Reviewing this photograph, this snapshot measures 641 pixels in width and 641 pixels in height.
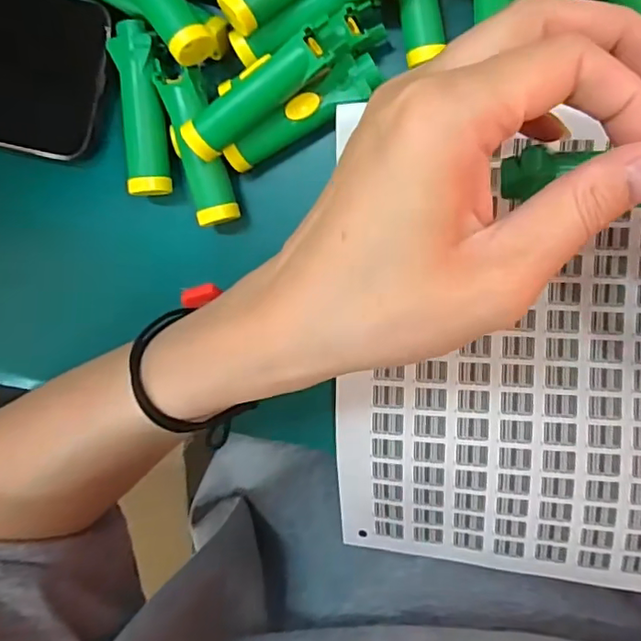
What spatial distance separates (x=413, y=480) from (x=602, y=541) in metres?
0.093

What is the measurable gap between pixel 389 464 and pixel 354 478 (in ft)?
0.067

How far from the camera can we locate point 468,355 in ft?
0.825

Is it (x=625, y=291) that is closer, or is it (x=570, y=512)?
(x=625, y=291)

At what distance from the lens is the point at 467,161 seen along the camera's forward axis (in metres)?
0.126

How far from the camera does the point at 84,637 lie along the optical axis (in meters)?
0.264

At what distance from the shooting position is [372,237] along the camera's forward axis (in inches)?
5.31

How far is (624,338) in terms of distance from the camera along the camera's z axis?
23.6 cm

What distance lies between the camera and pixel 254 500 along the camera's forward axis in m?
0.437

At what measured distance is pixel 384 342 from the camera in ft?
0.463

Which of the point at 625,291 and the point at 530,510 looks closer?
the point at 625,291

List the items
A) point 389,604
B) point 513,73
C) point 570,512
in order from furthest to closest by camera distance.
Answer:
point 389,604, point 570,512, point 513,73

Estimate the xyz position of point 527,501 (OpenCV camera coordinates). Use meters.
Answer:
(0.100, 0.084, 0.262)

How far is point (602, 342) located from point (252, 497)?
293 mm

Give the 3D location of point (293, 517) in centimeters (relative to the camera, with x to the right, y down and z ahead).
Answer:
(-1.4, 12.8, 39.7)

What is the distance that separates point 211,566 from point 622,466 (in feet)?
0.728

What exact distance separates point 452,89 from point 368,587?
28.7cm

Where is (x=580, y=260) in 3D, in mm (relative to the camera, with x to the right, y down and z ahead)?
(119, -28, 232)

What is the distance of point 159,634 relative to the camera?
0.279 metres

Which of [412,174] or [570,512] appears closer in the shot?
[412,174]

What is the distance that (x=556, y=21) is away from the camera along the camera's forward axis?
0.135m

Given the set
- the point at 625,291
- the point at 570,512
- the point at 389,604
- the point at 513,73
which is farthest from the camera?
the point at 389,604

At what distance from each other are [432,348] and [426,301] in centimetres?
1.4
